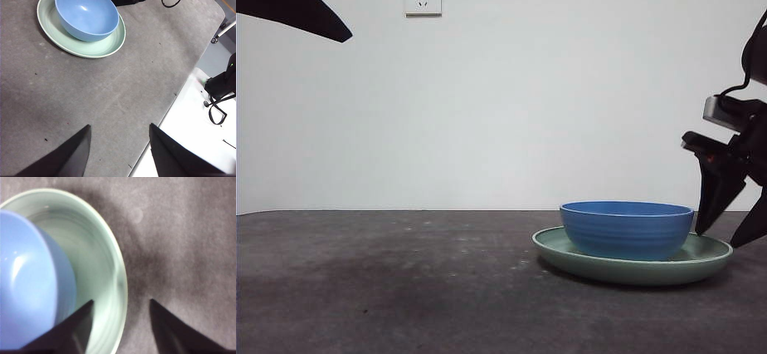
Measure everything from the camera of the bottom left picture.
Does the end effector have to travel left to line up with the bowl at pixel <30, 277>? -> Yes
How far is the bowl at pixel <30, 277> beyond where the jaws currently end, along the gripper axis? Use cm. -> 6.3 cm
